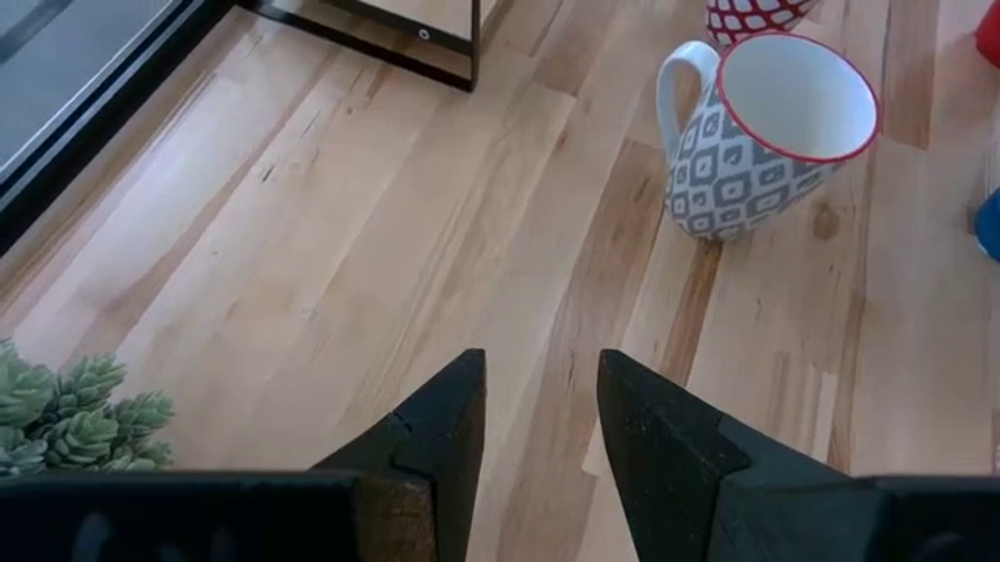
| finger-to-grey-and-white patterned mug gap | 26.6 cm |
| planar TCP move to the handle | 9.3 cm right / 8.1 cm up |
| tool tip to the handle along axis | 20.6 cm |
